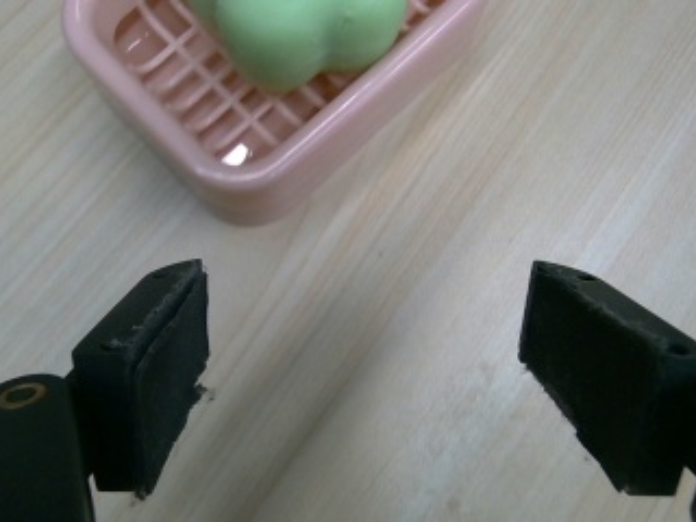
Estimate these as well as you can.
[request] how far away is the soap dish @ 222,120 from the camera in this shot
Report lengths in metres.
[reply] 0.146
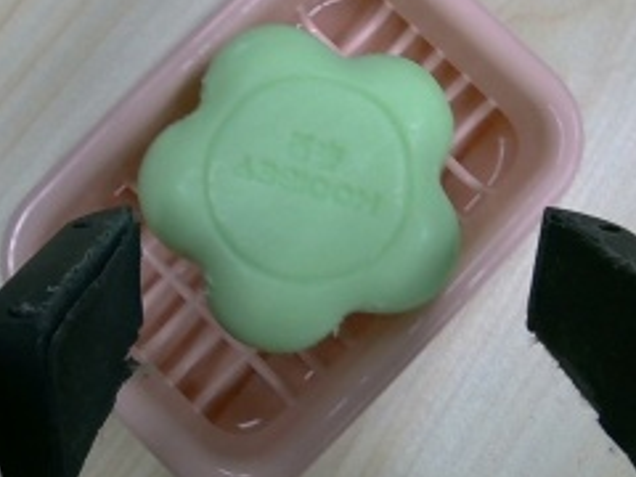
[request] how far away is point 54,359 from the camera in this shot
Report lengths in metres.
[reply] 0.066
